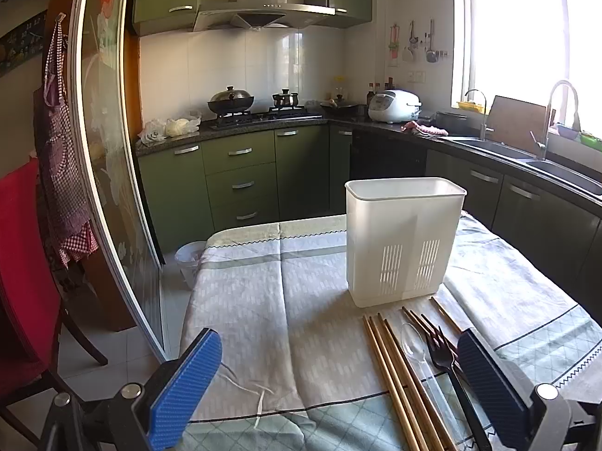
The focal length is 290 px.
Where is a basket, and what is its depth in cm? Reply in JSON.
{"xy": [401, 224], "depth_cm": 31.2}
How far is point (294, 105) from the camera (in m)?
1.85
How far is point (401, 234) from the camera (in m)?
0.32
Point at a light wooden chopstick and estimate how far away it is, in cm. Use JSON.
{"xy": [370, 328], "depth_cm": 34.0}
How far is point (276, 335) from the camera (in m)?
0.33
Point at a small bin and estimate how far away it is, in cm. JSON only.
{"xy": [188, 255], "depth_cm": 148.6}
